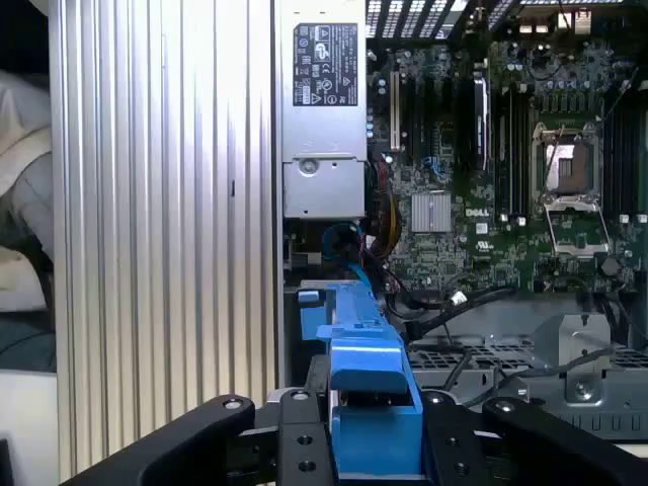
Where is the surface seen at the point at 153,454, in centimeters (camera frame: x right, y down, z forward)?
(-3.7, 4.4, 8.5)

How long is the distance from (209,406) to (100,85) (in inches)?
19.76

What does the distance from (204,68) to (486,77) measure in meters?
0.318

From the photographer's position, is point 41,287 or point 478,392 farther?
point 41,287

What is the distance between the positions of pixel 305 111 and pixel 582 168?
0.338m

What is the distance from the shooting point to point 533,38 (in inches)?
17.06

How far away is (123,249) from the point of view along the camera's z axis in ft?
1.576

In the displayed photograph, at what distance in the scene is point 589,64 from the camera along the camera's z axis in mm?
445

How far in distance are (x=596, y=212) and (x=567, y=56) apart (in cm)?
17.7

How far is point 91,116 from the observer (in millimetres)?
476

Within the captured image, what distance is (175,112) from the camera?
0.476 meters

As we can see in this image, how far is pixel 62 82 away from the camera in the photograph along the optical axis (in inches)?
18.81

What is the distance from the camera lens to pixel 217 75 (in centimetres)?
47.5

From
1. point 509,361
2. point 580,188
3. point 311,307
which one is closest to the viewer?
point 311,307

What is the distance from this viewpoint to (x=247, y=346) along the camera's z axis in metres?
0.485

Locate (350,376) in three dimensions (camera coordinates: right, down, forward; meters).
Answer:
(0.007, 0.034, 0.106)

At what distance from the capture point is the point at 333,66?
306 mm

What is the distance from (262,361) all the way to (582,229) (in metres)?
0.404

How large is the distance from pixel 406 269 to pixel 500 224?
11.9 cm

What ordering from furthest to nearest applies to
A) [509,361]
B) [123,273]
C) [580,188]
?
[123,273], [580,188], [509,361]

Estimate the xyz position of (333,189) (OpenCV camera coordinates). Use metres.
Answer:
(0.007, -0.044, 0.310)

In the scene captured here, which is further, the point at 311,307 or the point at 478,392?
the point at 478,392

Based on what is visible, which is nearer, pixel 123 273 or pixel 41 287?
pixel 123 273
